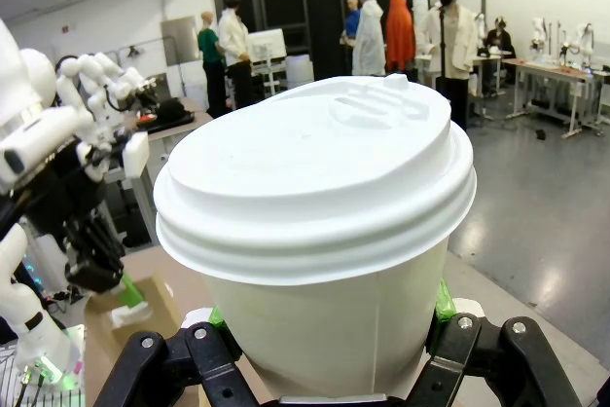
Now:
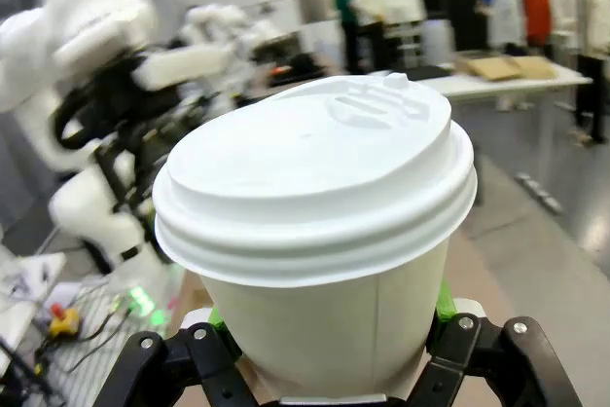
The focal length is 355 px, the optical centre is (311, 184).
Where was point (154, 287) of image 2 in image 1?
[58, 355]
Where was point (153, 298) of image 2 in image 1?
[59, 365]
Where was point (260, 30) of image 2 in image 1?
[132, 76]
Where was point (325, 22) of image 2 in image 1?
[190, 63]
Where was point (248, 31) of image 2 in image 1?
[121, 78]
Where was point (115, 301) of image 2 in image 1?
[25, 372]
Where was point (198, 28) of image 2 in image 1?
[72, 77]
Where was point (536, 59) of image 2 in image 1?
hidden
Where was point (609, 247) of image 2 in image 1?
[489, 251]
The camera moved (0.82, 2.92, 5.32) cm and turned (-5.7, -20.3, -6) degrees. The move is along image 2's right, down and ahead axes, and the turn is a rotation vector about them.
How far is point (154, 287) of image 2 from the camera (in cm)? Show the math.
Match in image 1: (58, 355)
Lens distortion: too large to triangulate
Depth ~ 82.1 cm
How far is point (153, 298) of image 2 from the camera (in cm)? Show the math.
Match in image 1: (59, 365)
Lens distortion: too large to triangulate
Depth ~ 82.2 cm
